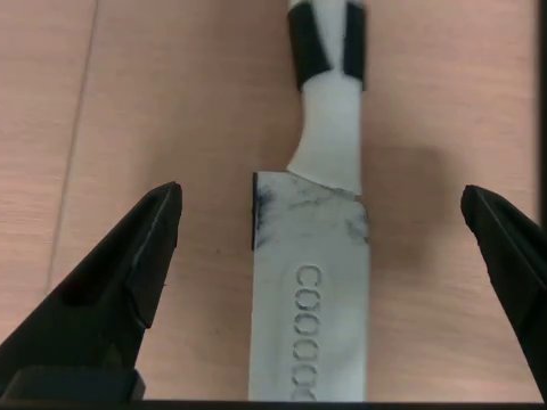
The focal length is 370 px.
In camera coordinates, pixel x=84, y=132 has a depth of 19.1 cm.
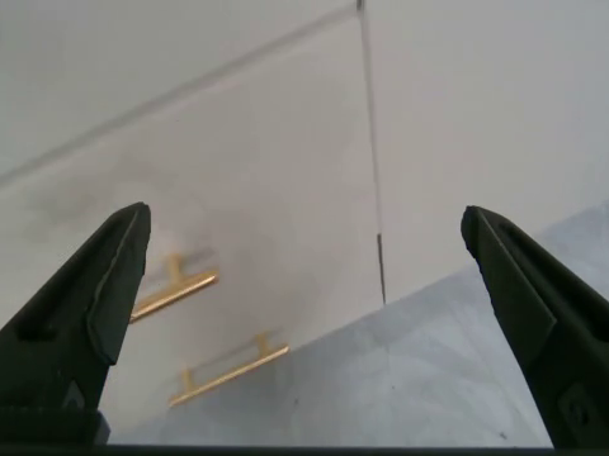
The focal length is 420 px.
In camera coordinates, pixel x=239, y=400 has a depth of 71.1 cm.
